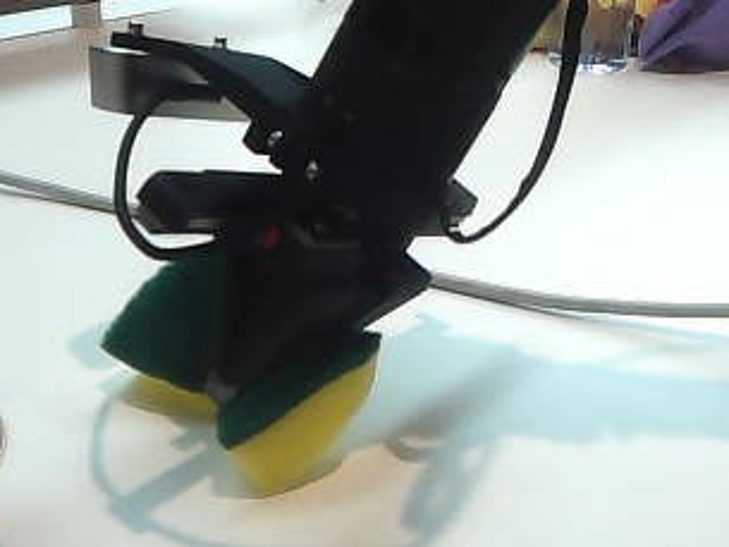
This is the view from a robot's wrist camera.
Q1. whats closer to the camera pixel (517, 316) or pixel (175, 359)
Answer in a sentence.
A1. Of pixel (517, 316) and pixel (175, 359), nearest the camera position is pixel (175, 359).

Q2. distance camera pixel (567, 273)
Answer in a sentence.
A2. From the lens, pixel (567, 273) is about 0.519 m away.

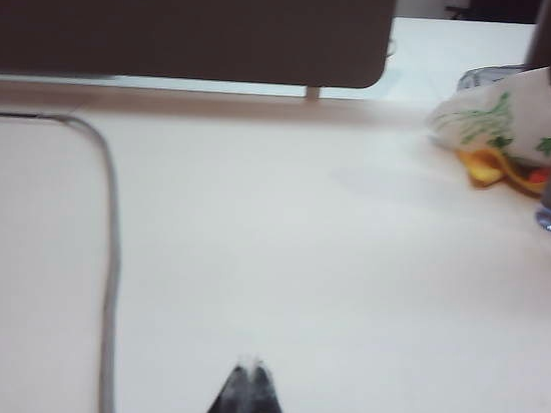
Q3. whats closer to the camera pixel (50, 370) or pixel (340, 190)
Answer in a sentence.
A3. Of pixel (50, 370) and pixel (340, 190), nearest the camera position is pixel (50, 370).

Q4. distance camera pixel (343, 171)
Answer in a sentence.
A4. From the lens, pixel (343, 171) is about 0.482 m away.

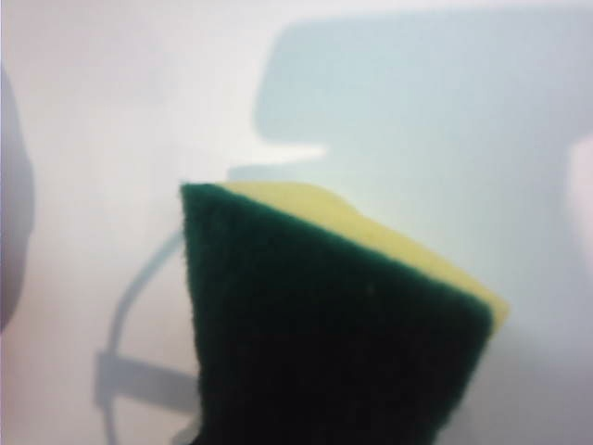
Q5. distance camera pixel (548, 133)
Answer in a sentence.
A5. From the lens, pixel (548, 133) is about 0.087 m away.

